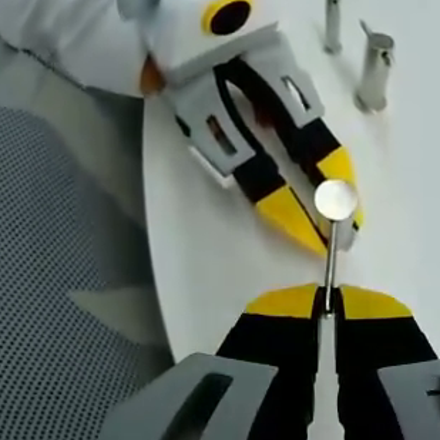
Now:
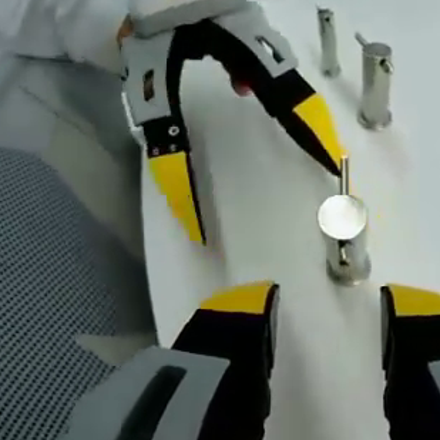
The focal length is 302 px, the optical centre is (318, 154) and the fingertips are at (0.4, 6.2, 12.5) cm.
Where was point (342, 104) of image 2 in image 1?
[339, 84]
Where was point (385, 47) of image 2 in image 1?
[388, 39]
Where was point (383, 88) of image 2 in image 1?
[382, 77]
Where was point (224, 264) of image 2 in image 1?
[223, 225]
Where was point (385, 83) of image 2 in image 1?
[384, 73]
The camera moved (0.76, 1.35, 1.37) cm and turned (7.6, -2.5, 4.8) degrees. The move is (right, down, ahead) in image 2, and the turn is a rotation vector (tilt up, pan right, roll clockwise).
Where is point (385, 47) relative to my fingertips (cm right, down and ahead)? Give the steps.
In image 1: (388, 39)
Lens distortion: noticeable, but triangulation still works here
Corrected for the turn = (388, 39) rotated by (-7.6, 2.5, -4.8) degrees = (391, 76)
Shift in y = 76 - 47 = 29 px
Pixels from centre = 76 - 154 = -78 px
Depth = (focal length * move down - pixels from centre * move ahead) / shift = (302 * 1.35 - (-78) * 1.37) / 29 = (407.7 - (-106.86)) / 29 = 514.56 / 29 = 17.7 cm
Right of the camera ~ 4.2 cm
Down from the camera ~ -6.7 cm
From the fingertips = (right, down, depth) - fingertips = (4.2, -6.7, 17.7) - (0.4, 6.2, 12.5) = (3.8, -12.9, 5.2) cm
Between the fingers? no
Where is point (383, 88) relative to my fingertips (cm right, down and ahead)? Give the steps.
In image 1: (382, 77)
Lens distortion: small
Corrected for the turn = (382, 77) rotated by (-7.6, 2.5, -4.8) degrees = (389, 112)
Shift in y = 112 - 88 = 24 px
Pixels from centre = 112 - 154 = -42 px
Depth = (focal length * move down - pixels from centre * move ahead) / shift = (302 * 1.35 - (-42) * 1.37) / 24 = (407.7 - (-57.54)) / 24 = 465.24 / 24 = 19.4 cm
Right of the camera ~ 4.3 cm
Down from the camera ~ -4.4 cm
From the fingertips = (right, down, depth) - fingertips = (4.3, -4.4, 19.4) - (0.4, 6.2, 12.5) = (3.9, -10.6, 6.9) cm
Between the fingers? no
